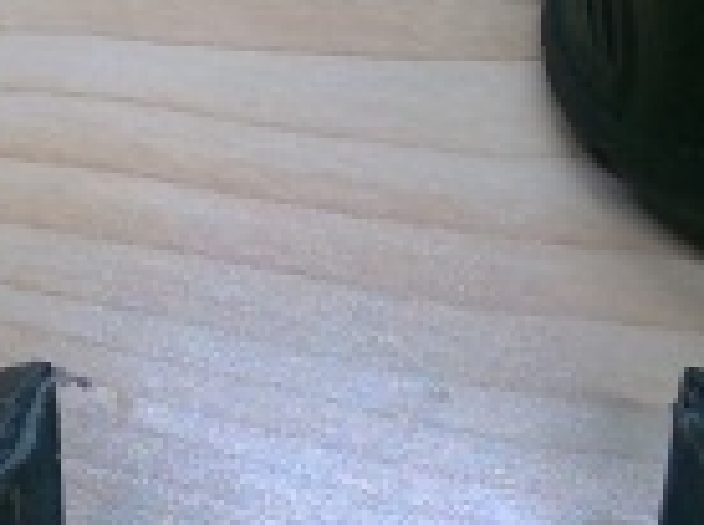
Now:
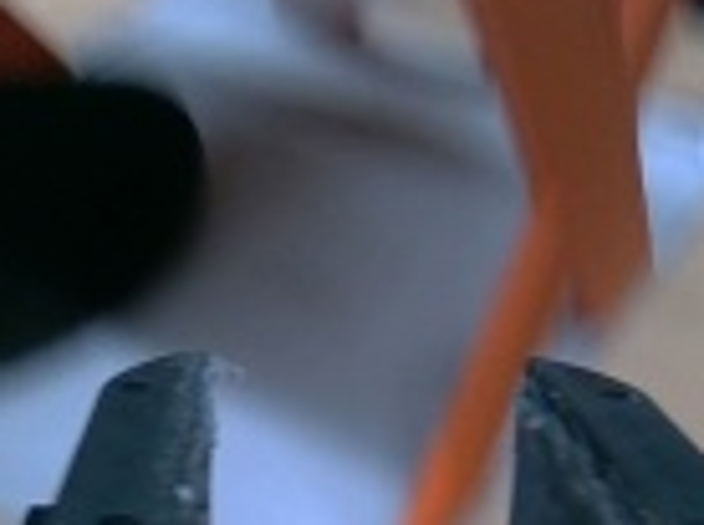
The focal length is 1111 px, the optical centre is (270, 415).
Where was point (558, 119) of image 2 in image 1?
out of view
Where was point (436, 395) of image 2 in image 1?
out of view
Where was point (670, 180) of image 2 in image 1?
out of view
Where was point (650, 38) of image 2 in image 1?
out of view
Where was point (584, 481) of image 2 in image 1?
on the gripper
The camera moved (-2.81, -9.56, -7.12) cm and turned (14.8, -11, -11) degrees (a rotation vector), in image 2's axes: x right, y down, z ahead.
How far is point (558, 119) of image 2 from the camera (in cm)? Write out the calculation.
Match in image 1: out of view, so can't triangulate
Estimated depth: about 20.7 cm
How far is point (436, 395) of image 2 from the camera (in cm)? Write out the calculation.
Match in image 1: out of view, so can't triangulate
Estimated depth: about 29.9 cm
